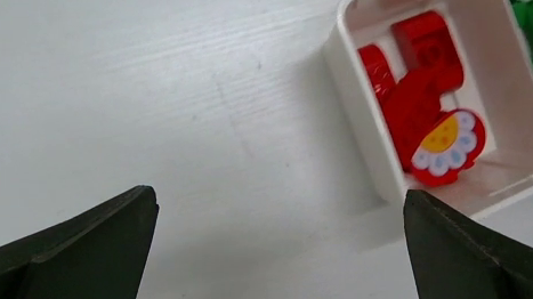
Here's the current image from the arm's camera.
From this view, does the lego at [422, 35] appear wider than 6 centimetres?
no
Should the lego at [422, 35] go left or right if it is to be horizontally centred in this photo?
left
